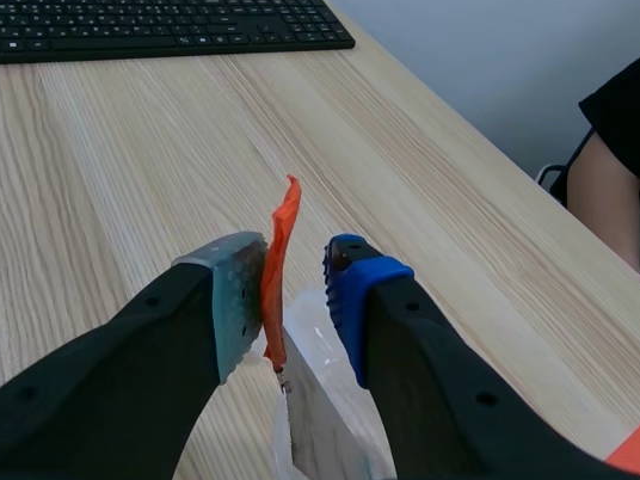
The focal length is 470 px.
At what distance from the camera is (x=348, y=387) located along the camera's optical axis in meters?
0.282

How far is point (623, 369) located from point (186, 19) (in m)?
0.530

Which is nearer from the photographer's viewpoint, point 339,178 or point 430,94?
point 339,178

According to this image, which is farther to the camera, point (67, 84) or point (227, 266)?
point (67, 84)

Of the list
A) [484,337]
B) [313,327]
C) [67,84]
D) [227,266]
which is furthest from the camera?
[67,84]

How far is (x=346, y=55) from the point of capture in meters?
0.569

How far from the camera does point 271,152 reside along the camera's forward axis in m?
0.416

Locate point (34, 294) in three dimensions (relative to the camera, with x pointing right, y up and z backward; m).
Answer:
(-0.169, -0.032, -0.282)

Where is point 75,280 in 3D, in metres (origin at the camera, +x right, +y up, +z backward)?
(-0.151, -0.025, -0.294)

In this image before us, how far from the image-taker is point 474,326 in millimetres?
335

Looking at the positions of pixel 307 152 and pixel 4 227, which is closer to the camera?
pixel 4 227

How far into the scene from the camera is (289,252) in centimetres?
34.5

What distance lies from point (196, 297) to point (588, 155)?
614 millimetres

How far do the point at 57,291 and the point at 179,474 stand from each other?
0.133m

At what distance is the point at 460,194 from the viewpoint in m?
0.435

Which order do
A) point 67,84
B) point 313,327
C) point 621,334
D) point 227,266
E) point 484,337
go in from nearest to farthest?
point 227,266, point 313,327, point 484,337, point 621,334, point 67,84

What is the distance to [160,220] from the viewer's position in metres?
0.339

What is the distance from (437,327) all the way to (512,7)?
714mm

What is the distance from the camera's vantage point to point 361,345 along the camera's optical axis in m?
0.105

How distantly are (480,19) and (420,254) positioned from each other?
1.544 feet

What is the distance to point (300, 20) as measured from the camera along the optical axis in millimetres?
572

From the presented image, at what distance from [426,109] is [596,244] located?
0.229 meters

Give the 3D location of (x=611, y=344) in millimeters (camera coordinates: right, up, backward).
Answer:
(226, -81, -349)
